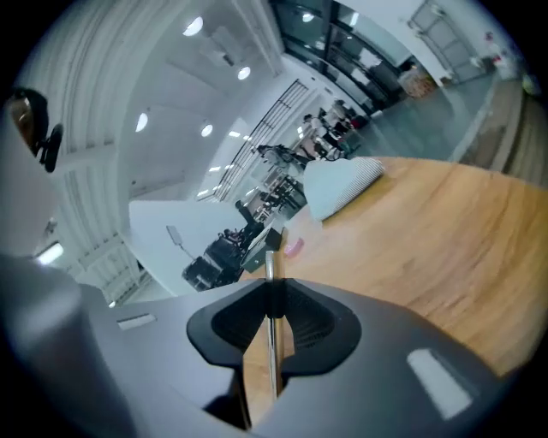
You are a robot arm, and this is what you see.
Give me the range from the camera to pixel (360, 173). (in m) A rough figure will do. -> 0.30
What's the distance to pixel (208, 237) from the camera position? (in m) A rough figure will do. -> 3.33
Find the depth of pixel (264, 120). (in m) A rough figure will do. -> 5.10
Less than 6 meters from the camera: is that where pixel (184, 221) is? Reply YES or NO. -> YES.
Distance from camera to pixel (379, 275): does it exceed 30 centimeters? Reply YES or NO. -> NO.
